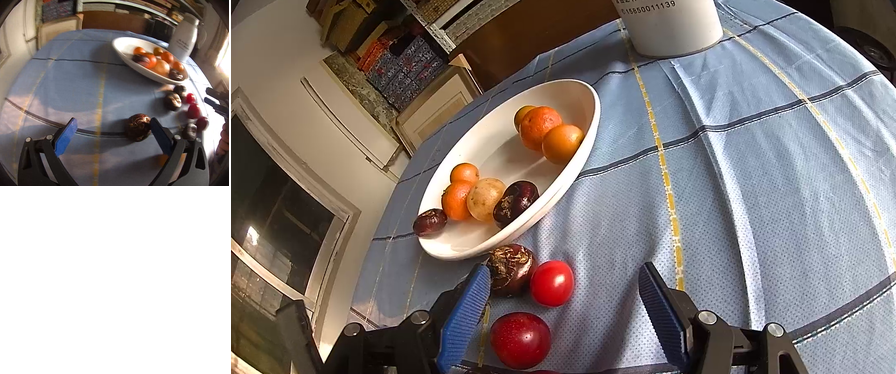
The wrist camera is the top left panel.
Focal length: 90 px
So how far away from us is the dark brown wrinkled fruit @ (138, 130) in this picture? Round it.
The dark brown wrinkled fruit @ (138, 130) sits about 10 centimeters away.
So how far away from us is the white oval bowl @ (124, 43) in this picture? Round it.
The white oval bowl @ (124, 43) sits about 27 centimeters away.
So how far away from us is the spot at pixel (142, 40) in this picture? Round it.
The spot at pixel (142, 40) sits about 31 centimeters away.
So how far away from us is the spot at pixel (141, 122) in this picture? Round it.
The spot at pixel (141, 122) sits about 11 centimeters away.
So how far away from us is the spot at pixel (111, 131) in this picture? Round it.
The spot at pixel (111, 131) sits about 12 centimeters away.
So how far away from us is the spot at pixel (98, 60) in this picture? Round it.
The spot at pixel (98, 60) sits about 22 centimeters away.
